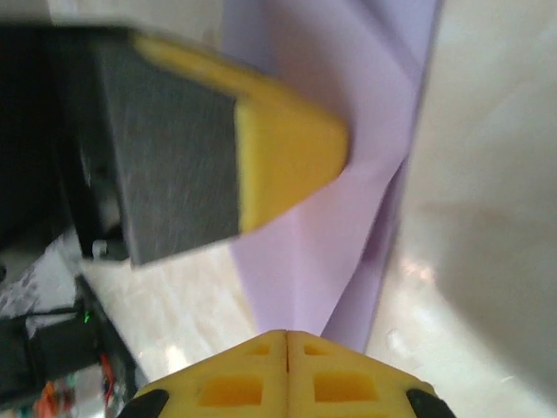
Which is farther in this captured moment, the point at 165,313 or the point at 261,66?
the point at 165,313

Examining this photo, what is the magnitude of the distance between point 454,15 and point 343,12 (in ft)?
0.112

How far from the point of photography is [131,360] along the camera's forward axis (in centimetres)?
37.2

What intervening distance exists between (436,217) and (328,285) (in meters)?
0.050

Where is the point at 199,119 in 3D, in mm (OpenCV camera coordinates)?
(-18, -21, 86)

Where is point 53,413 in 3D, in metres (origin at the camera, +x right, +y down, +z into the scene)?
(-0.470, 0.427, 0.777)

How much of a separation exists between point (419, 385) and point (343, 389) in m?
0.015

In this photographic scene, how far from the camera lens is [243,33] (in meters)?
0.145

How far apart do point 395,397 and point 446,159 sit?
5.8cm

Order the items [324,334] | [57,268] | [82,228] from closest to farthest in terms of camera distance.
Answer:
[82,228]
[324,334]
[57,268]

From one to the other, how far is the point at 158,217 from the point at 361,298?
6.8 centimetres

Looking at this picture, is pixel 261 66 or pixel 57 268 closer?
pixel 261 66

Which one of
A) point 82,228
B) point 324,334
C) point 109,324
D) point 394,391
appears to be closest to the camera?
point 394,391

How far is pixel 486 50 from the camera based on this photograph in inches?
3.16

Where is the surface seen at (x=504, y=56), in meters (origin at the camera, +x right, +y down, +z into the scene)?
(0.048, -0.032, 0.078)

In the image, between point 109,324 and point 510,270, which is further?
point 109,324

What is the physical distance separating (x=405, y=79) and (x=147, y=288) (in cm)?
25.7

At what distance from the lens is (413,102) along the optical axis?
95mm

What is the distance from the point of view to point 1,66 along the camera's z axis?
0.078 m

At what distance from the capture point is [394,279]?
0.360 feet

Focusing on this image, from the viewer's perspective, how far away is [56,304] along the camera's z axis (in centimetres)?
70.9

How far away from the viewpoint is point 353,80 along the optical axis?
10.9 centimetres

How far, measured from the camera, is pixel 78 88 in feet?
0.293
